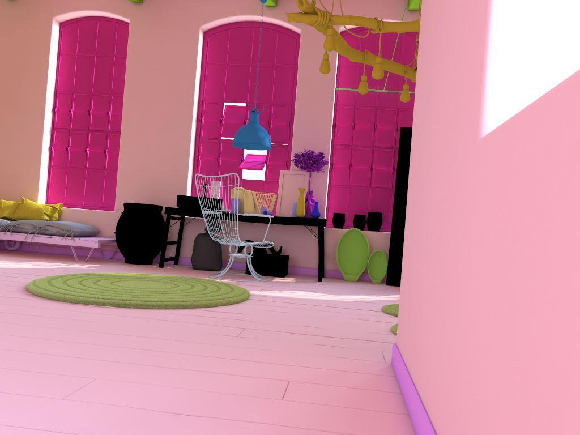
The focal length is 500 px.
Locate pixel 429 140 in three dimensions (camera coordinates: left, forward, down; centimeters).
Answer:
(-56, 200, -33)

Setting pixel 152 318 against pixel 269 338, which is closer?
pixel 269 338

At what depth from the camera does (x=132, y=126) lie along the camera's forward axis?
7.50 m

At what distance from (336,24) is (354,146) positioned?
330 centimetres

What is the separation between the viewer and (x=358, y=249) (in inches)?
278

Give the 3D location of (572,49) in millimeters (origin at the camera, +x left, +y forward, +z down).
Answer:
(-676, 1200, -415)

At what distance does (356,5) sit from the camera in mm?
7164

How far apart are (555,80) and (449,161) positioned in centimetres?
41

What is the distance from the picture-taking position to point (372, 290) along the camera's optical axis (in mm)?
5988

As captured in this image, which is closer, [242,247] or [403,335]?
[403,335]

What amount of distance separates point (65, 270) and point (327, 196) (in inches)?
142

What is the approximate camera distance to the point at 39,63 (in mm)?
7682

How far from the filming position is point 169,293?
4144 mm

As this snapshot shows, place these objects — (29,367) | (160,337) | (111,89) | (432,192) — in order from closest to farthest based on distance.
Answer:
(432,192) → (29,367) → (160,337) → (111,89)

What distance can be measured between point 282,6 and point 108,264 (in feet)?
14.4

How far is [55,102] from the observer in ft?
25.8

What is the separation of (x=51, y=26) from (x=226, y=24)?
2687 millimetres

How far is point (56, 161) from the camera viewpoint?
786 centimetres

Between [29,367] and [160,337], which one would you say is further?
[160,337]

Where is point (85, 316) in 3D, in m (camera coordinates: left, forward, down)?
(1.31, 3.21, 0.60)

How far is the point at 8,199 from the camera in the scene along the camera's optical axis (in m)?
7.70

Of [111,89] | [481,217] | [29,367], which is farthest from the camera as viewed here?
[111,89]

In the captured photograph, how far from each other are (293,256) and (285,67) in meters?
2.82
